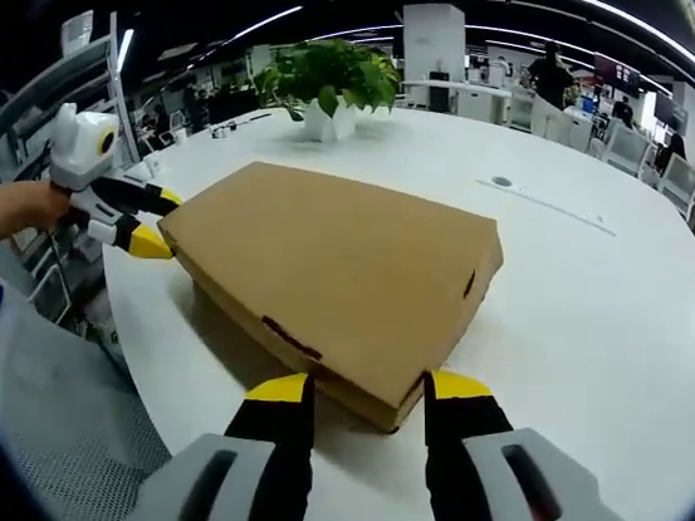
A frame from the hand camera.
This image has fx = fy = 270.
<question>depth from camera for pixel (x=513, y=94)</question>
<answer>204 centimeters</answer>
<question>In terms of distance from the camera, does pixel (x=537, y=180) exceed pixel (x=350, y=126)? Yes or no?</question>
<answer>no</answer>
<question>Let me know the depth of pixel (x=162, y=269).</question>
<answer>32 centimeters</answer>
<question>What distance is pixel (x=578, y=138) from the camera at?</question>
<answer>167 centimeters</answer>
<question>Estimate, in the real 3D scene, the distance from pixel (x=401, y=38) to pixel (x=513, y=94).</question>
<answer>386 centimeters</answer>
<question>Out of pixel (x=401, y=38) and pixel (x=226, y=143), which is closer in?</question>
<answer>pixel (x=226, y=143)</answer>
